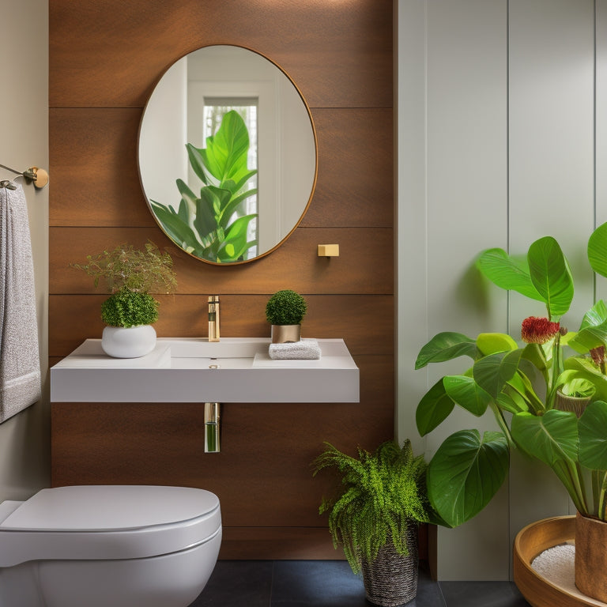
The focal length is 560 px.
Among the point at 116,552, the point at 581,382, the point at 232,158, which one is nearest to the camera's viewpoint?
the point at 116,552

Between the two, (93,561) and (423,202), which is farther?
(423,202)

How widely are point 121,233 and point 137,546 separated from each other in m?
1.08

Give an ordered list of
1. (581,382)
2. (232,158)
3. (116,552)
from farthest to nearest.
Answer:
(232,158), (581,382), (116,552)

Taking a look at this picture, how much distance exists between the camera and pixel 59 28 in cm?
196

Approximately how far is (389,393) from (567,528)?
71 centimetres

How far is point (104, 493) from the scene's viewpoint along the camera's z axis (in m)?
1.63

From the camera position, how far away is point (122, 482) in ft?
6.59

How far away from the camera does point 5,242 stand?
61.8 inches

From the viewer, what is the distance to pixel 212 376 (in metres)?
1.61

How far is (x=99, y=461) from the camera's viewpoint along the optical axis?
2.00m

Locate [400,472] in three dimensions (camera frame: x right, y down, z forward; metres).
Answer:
(0.30, 0.53, 1.75)

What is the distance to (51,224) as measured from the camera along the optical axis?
6.55 ft

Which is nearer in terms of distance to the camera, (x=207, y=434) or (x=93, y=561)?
(x=93, y=561)

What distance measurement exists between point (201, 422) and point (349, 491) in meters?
0.61

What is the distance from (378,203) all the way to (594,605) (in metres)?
1.36

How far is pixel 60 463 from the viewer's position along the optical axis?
2.00m

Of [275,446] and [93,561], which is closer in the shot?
[93,561]

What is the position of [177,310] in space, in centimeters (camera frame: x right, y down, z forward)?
(-46, 2, 202)

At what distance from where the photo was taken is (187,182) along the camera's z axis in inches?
77.3

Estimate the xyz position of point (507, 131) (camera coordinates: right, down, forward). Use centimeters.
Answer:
(69, -58, 188)

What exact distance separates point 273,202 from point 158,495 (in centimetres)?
104

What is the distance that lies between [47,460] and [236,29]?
1689 millimetres
